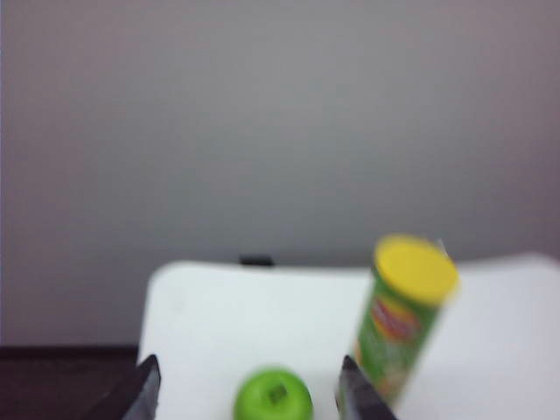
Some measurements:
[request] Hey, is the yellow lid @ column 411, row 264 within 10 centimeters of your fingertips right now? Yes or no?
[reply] No
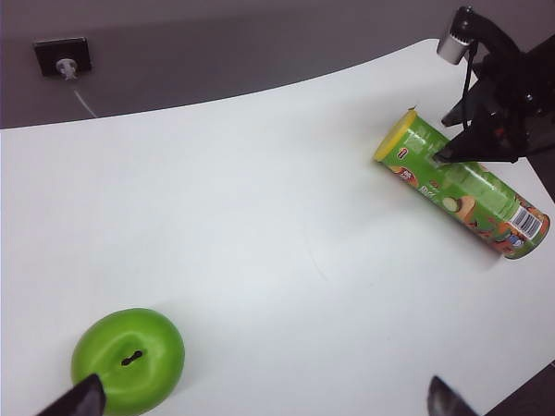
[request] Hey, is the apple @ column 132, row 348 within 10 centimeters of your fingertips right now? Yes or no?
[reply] No
